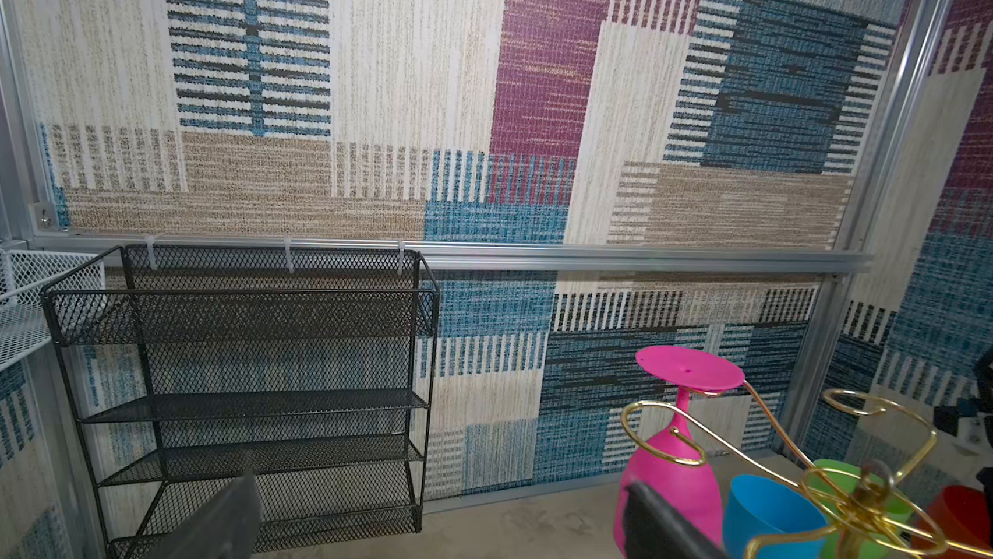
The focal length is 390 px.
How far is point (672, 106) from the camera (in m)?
0.56
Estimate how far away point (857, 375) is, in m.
0.71
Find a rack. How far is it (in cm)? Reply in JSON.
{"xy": [281, 375], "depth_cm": 52.6}
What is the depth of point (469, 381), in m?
0.62
